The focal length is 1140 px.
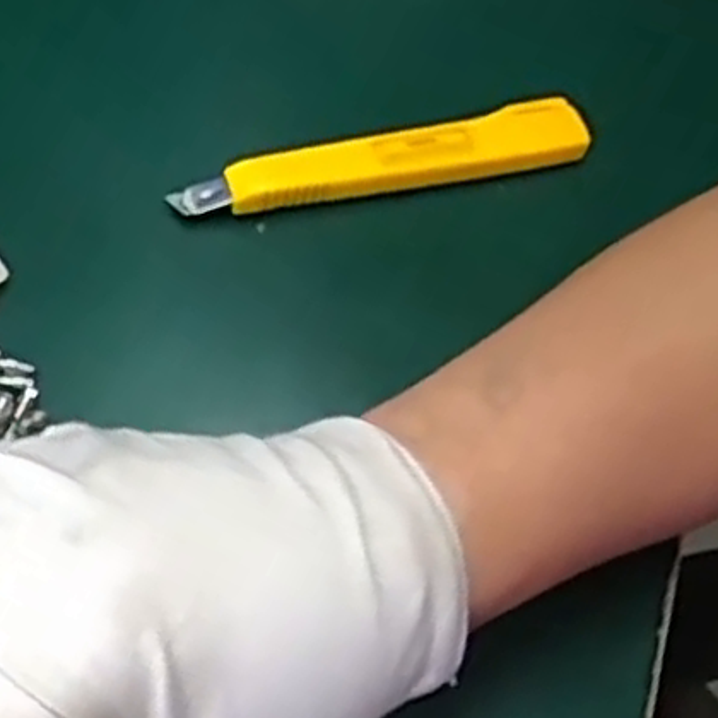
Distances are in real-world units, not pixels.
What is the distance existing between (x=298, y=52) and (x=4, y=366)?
0.24m

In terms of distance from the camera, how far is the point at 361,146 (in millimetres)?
351

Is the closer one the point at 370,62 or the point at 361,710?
the point at 361,710

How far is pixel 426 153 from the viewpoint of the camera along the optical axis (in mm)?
354

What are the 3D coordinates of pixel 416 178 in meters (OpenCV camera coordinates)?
(0.017, -0.054, 0.354)

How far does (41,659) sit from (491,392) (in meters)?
0.12

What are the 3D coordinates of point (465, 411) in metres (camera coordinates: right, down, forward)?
(0.023, 0.011, 0.250)

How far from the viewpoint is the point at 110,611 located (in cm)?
18.7

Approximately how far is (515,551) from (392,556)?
0.117ft

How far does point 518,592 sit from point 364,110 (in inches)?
11.89

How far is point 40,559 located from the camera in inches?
7.50

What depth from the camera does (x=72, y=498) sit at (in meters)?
0.20

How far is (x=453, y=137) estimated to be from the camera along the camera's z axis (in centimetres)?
35.8

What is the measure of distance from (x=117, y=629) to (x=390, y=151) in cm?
20.4

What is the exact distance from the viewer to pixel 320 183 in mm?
343

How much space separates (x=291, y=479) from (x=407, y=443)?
0.098 ft

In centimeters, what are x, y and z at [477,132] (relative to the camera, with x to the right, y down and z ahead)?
(3.5, -6.9, 36.0)

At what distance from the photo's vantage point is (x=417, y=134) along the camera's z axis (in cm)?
35.6

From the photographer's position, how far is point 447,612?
227 mm
